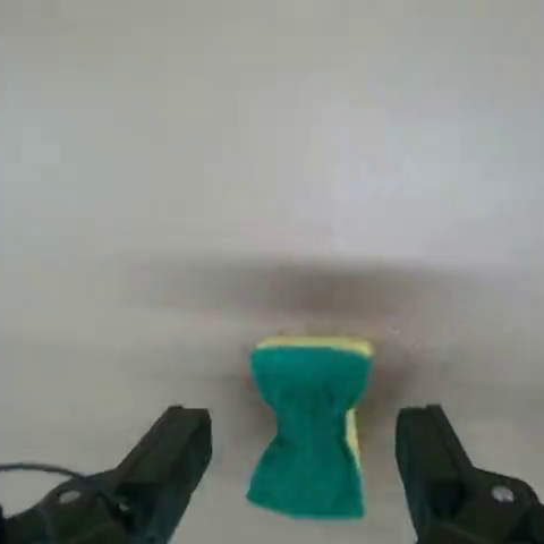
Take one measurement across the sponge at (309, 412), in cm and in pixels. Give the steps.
Actual size ≈ 10.1 cm
Edge pixels: (308, 517), (311, 337)
Size in the image = √((311 - 308)² + (517 - 337)²) = 180 px
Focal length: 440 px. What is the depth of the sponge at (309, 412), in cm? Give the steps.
Depth = focal length × actual size / size in the image = 440 × 10.1 / 180 = 24.7 cm
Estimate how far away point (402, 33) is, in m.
0.25
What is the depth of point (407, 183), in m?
0.26
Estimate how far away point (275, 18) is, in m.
0.25
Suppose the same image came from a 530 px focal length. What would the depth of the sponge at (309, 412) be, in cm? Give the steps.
Depth = focal length × actual size / size in the image = 530 × 10.1 / 180 = 29.7 cm
